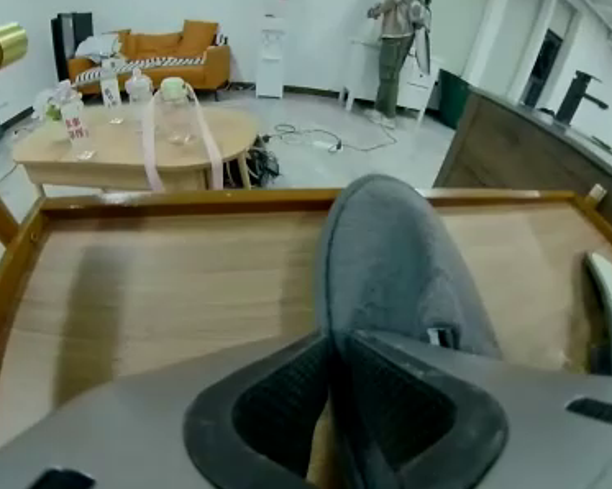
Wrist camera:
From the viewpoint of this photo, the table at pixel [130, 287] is 14 centimetres away.
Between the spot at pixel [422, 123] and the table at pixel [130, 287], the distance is 310 centimetres.
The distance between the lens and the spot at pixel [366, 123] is 221 centimetres.
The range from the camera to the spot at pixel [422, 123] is 248 centimetres.
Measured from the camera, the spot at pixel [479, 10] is 187 centimetres away.
